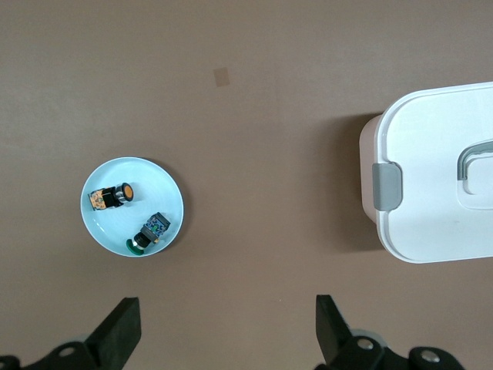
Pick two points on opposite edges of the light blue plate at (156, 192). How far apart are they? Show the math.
True span: about 18.6 cm
Edge pixels: (81, 207), (182, 207)
Apparent span = 182 - 81 = 101 px
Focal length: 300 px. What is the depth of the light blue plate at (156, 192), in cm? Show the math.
Distance from the camera = focal length * true span / apparent span = 300 * 18.6 / 101 = 55.2 cm
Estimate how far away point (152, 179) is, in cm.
54.4
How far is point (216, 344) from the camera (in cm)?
60.6
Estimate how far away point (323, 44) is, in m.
0.51
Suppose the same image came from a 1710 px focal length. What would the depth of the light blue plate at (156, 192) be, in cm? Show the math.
Distance from the camera = focal length * true span / apparent span = 1710 * 18.6 / 101 = 314.9 cm
